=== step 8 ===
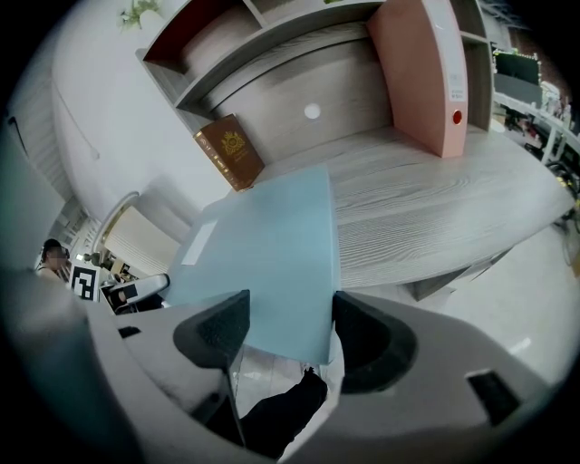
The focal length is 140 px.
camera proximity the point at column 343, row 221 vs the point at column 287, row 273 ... the point at column 287, row 273
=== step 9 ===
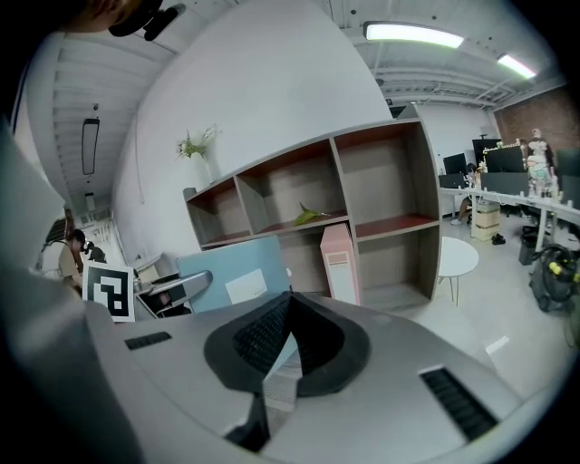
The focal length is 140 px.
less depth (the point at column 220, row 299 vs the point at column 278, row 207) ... the point at column 220, row 299
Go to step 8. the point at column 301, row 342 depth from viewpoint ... 0.073 m
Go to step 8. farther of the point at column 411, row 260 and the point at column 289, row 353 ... the point at column 411, row 260
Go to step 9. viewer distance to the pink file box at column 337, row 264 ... 0.251 m
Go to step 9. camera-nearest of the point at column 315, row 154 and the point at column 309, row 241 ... the point at column 315, row 154
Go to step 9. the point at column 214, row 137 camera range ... 0.556 m
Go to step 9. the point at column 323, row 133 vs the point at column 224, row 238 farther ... the point at column 224, row 238
